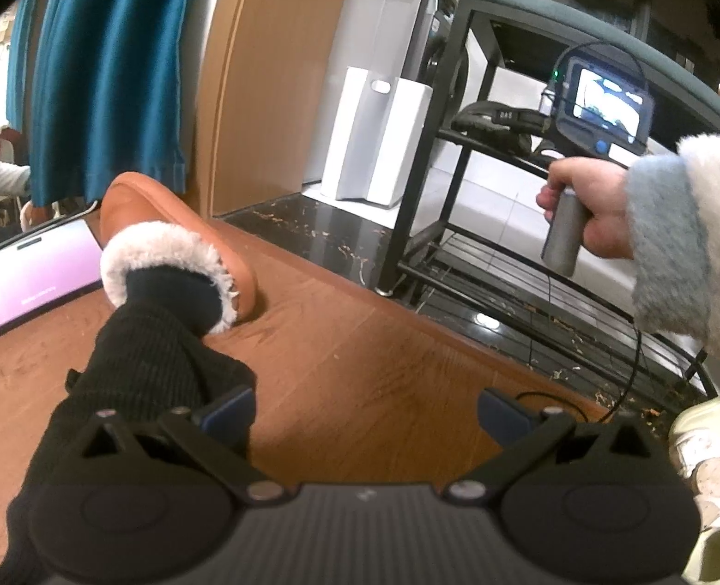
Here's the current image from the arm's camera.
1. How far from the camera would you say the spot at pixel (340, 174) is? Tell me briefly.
Roughly 0.820m.
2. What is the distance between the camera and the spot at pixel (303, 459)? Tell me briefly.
I'd estimate 0.267m.
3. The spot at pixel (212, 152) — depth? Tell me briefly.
Maybe 0.545m.
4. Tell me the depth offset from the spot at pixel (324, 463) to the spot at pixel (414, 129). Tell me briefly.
Close to 0.498m.
